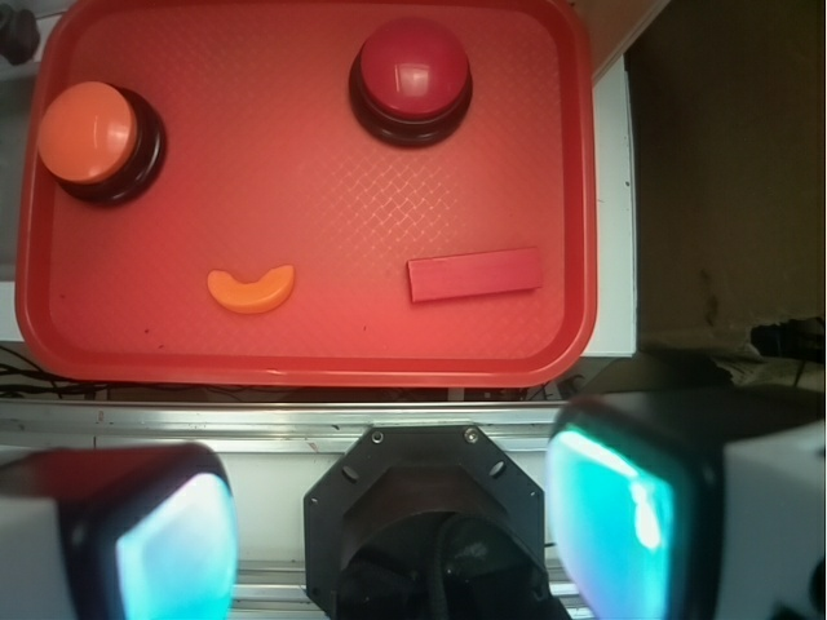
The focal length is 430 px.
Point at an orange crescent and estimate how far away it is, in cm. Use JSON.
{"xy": [252, 291], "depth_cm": 28.4}
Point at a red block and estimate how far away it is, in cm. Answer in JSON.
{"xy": [474, 274], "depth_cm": 28.6}
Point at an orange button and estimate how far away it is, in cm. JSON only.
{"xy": [94, 136], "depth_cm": 26.1}
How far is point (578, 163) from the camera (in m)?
0.296
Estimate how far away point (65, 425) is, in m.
0.277
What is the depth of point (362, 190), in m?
0.298
